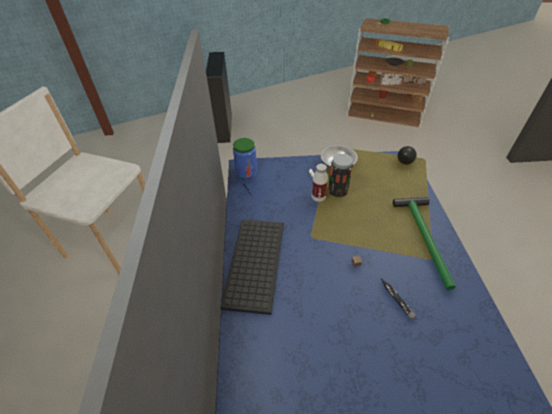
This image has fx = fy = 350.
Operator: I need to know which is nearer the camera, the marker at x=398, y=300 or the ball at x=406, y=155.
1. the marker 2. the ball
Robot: 1. the marker
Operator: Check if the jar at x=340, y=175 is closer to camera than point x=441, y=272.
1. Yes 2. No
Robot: 2. No
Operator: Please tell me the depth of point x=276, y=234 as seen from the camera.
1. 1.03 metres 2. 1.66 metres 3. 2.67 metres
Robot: 1. 1.03 metres
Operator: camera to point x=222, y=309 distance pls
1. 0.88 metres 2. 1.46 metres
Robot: 1. 0.88 metres
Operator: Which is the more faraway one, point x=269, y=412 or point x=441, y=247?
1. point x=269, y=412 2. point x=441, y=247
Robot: 2. point x=441, y=247
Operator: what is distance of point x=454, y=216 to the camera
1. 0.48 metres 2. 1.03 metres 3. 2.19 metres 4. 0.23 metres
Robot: 3. 2.19 metres
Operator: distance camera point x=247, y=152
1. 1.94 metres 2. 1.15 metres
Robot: 2. 1.15 metres
